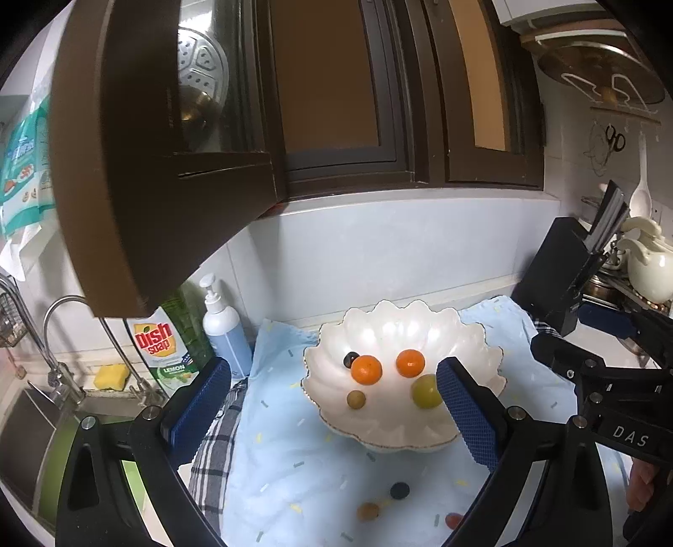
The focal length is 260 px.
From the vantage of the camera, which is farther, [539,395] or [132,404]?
[132,404]

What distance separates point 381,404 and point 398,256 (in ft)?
0.813

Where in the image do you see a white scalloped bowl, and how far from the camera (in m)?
[379, 434], 0.288 m

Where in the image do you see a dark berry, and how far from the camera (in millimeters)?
(350,359), 397 millimeters

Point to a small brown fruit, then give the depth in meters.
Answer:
(356, 399), 0.330 meters

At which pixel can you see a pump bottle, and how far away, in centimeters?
(223,333), 35.6 centimeters

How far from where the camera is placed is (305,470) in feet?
0.844

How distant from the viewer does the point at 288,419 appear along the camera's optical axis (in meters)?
0.335

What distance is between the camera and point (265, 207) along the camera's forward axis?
29.3 cm

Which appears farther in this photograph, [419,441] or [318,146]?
[318,146]

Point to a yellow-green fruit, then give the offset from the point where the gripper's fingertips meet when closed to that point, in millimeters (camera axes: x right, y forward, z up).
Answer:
(426,391), offset (123, 176, -105)

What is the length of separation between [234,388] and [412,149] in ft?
1.885

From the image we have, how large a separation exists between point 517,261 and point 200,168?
646 mm

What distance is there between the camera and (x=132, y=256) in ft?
0.299

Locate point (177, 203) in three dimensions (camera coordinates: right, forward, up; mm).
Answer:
(-91, 125, 48)

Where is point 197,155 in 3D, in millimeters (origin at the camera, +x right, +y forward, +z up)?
(-94, 145, 91)

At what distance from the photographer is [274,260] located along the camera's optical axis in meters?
0.401

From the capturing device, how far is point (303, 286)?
43.1 centimetres

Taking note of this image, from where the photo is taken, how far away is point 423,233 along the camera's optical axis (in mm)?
428

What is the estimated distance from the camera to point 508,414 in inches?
2.51

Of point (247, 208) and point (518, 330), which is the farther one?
point (518, 330)

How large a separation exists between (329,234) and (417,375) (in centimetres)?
25.9

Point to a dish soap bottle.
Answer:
(162, 343)
